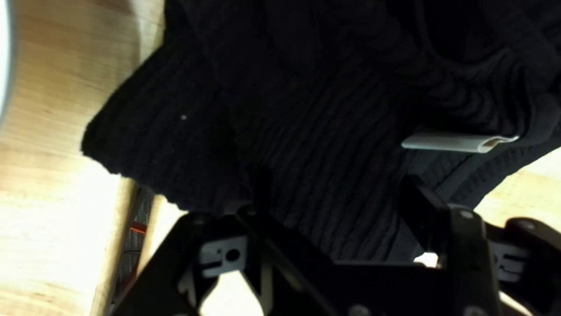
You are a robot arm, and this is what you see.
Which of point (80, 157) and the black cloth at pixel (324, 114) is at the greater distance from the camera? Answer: The farther one is point (80, 157).
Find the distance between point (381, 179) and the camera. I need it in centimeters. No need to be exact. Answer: It's 16 centimeters away.
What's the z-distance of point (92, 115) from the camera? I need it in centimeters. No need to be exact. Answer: Its depth is about 17 centimeters.
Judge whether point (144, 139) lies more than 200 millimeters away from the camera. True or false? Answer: false
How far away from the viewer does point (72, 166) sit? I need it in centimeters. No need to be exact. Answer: 18 centimeters, roughly.
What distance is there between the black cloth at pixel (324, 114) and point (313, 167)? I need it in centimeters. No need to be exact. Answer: Just about 3 centimeters.
